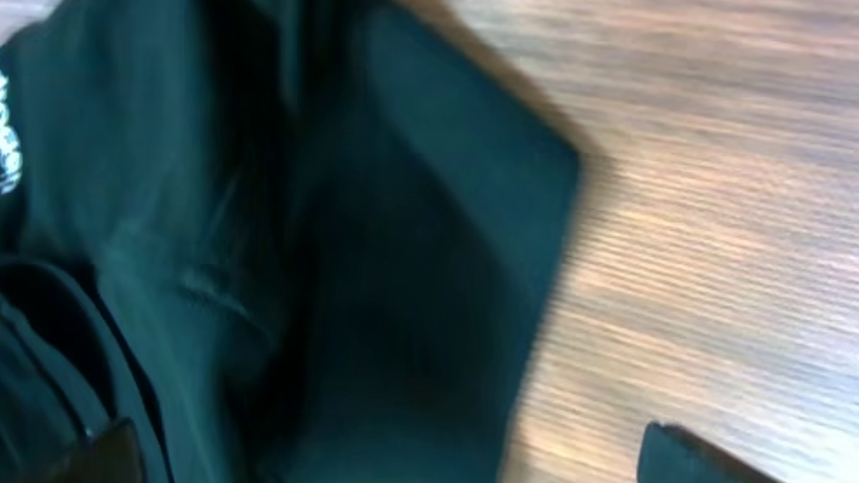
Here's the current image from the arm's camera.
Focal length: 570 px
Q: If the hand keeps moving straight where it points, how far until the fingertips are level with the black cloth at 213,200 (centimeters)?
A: 6.7 centimeters
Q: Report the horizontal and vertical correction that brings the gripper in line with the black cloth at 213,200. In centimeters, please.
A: Left 5.0 centimeters, up 1.9 centimeters
